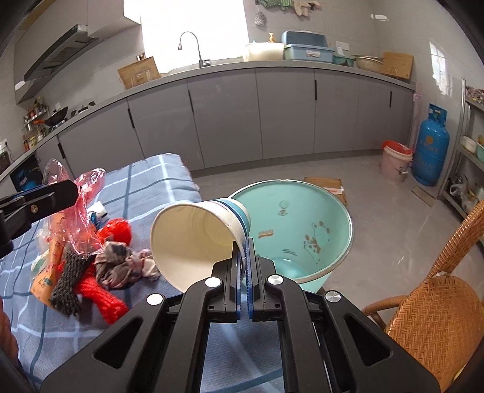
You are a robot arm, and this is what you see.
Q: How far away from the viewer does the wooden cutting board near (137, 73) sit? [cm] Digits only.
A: 115
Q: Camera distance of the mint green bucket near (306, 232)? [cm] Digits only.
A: 39
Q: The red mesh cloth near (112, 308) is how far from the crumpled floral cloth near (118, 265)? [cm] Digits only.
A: 6
